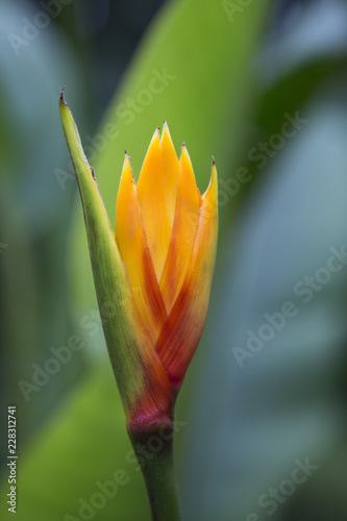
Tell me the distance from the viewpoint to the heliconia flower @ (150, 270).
30.3 centimeters
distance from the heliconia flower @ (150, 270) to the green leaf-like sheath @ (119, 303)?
1.6 centimeters
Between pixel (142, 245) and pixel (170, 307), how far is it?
2.5 centimeters
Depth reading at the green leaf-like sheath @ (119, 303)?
29.7 centimeters
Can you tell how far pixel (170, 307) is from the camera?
31.2 centimeters
